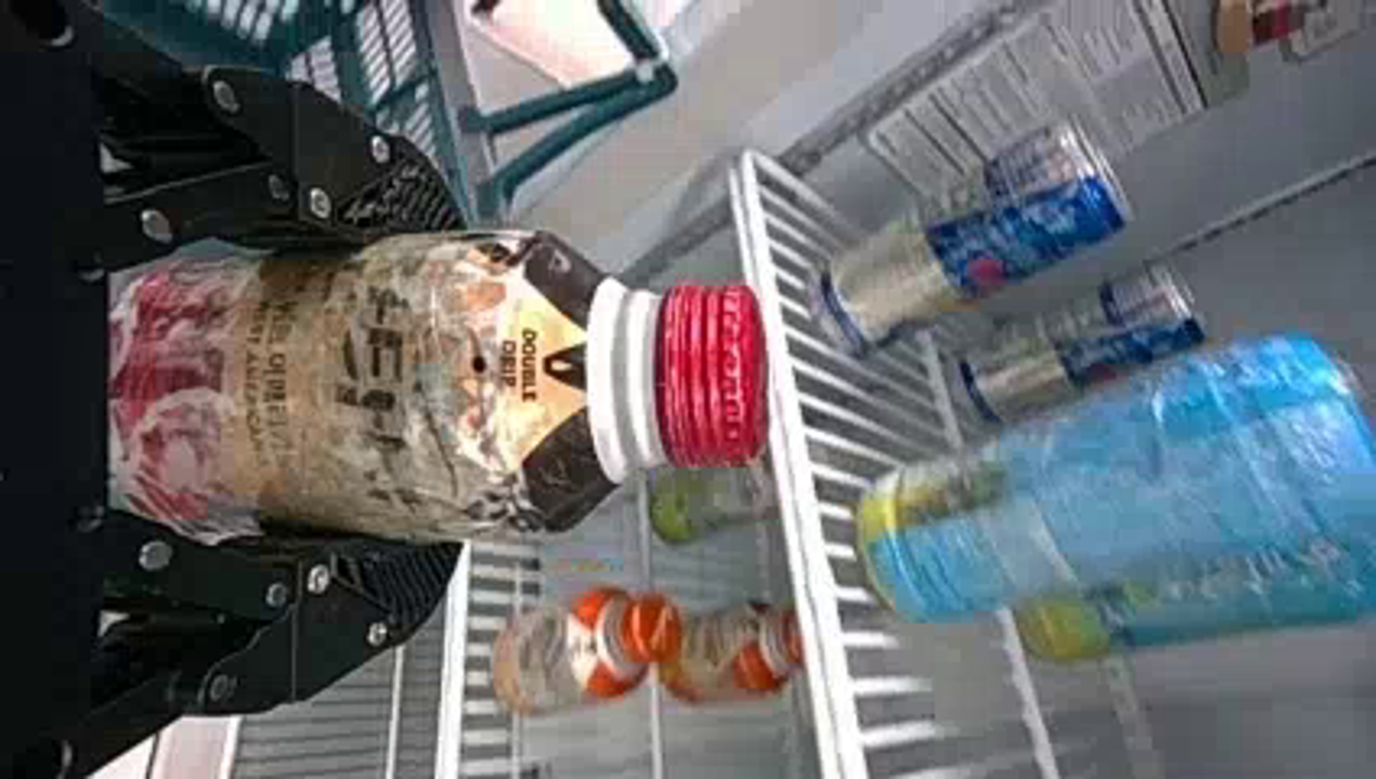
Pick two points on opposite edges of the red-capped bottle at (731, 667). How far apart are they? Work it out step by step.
Real size ≈ 6.1 cm
Endpoints: (726, 613), (734, 700)
Apparent size = √((734 − 726)² + (700 − 613)²) = 87 px
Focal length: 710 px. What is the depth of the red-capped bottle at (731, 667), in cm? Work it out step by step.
Distance = focal length × real size / apparent size = 710 × 6.1 / 87 = 49.8 cm
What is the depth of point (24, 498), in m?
0.072
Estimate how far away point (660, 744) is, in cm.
51.0
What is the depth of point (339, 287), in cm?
13.0
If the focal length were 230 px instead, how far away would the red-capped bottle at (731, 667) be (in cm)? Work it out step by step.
Distance = focal length × real size / apparent size = 230 × 6.1 / 87 = 16.1 cm
